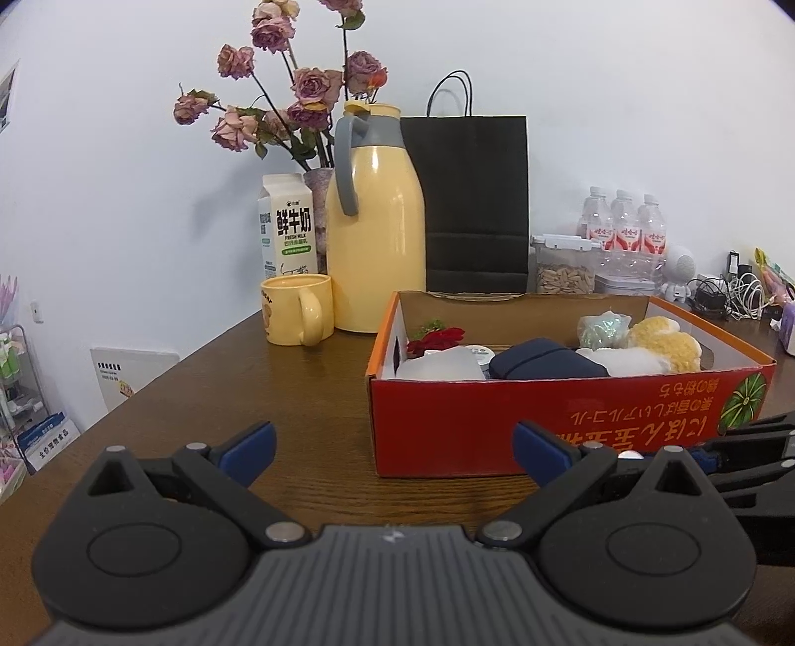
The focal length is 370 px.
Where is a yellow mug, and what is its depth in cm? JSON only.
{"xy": [296, 303], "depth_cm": 44.0}
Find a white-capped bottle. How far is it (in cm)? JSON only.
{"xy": [625, 216], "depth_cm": 60.8}
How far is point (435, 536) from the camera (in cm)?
5.8
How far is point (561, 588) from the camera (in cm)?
4.2
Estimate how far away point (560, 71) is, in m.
0.555
